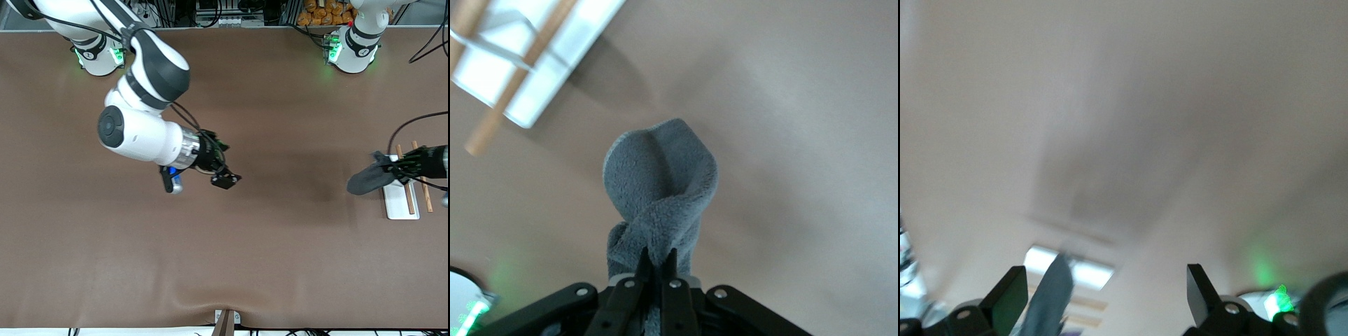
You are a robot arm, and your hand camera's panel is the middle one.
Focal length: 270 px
the rack at (555, 63) ↔ the towel at (659, 182) distance: 25 centimeters
depth of the point at (682, 205): 15 centimeters
closer to viewer the towel at (659, 182) vs the rack at (555, 63): the towel
the point at (781, 116) z distance from camera: 40 centimeters
larger camera distance the point at (567, 164) or the point at (858, 195): the point at (858, 195)
distant one of the point at (744, 141), the point at (537, 315): the point at (744, 141)
